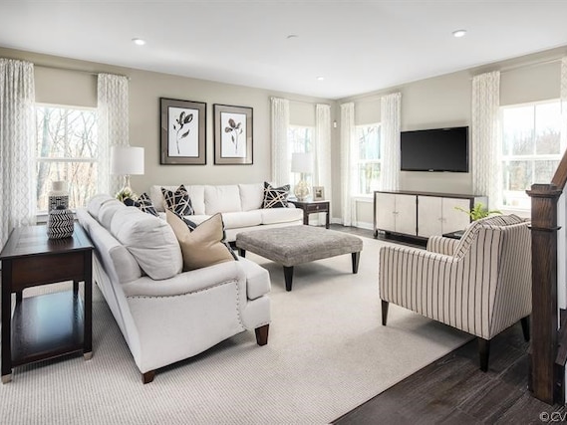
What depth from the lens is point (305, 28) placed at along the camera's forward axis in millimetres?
3889

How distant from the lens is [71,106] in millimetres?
4871

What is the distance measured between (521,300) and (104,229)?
110 inches

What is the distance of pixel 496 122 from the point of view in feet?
17.0

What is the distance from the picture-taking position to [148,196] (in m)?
5.43

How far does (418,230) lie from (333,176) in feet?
8.20

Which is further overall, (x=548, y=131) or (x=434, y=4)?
(x=548, y=131)

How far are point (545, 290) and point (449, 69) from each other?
4572 mm

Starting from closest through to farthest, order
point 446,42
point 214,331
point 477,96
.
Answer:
1. point 214,331
2. point 446,42
3. point 477,96

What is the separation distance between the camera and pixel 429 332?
2.74 m

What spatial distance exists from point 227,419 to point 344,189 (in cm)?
626

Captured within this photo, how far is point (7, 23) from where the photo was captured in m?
3.73

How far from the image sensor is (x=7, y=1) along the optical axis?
3.25 m

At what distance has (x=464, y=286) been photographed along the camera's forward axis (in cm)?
229

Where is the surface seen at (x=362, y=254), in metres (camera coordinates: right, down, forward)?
(1.10, 0.59, 5.26)

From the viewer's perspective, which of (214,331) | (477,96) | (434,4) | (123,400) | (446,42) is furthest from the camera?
(477,96)

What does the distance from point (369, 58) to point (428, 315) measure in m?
3.66

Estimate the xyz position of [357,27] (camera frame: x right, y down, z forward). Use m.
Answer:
(0.77, -1.93, 3.90)

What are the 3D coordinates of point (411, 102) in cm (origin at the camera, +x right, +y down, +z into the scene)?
(215, -186, 632)

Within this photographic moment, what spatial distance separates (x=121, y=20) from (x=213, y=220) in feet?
8.19

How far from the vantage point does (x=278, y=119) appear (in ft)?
22.4

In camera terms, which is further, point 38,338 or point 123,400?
point 38,338

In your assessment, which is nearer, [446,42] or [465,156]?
[446,42]
